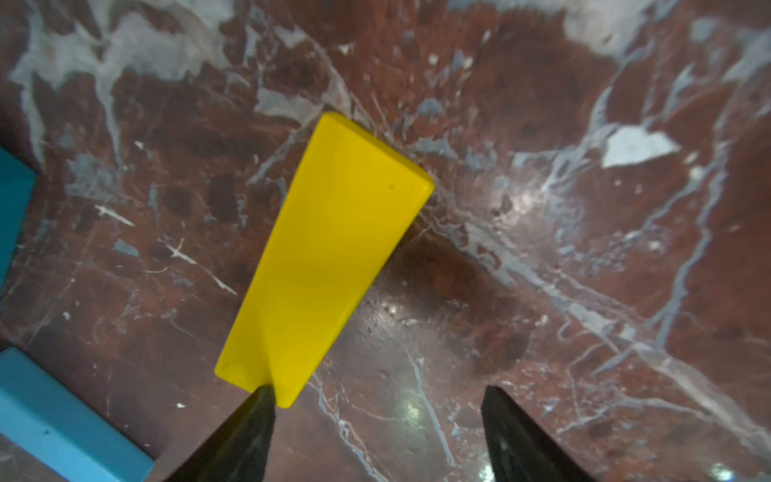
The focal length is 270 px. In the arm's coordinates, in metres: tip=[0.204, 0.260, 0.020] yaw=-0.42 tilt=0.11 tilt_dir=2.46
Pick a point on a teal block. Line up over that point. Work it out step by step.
Teal block: pixel (60, 414)
Going straight down, the gripper lands at: (383, 364)
Gap right in the image ≈ -0.149 m
Gap up in the image ≈ -0.036 m
Image right, in the arm's axes = (cos(yaw), sin(yaw)) = (cos(-0.42), sin(-0.42)) = (0.913, -0.408)
Image up, in the arm's axes = (-sin(yaw), cos(yaw)) = (0.408, 0.913)
Move = gap right × image right + gap up × image up = -0.149 × (0.913, -0.408) + (-0.036) × (0.408, 0.913) = (-0.151, 0.028) m
Goal = tip + move = (0.204, 0.260) + (-0.151, 0.028) = (0.053, 0.288) m
Length of the move = √((-0.151)² + 0.028²) = 0.154 m
Already lined up (within 0.02 m)? 0.154 ≥ 0.02, so no
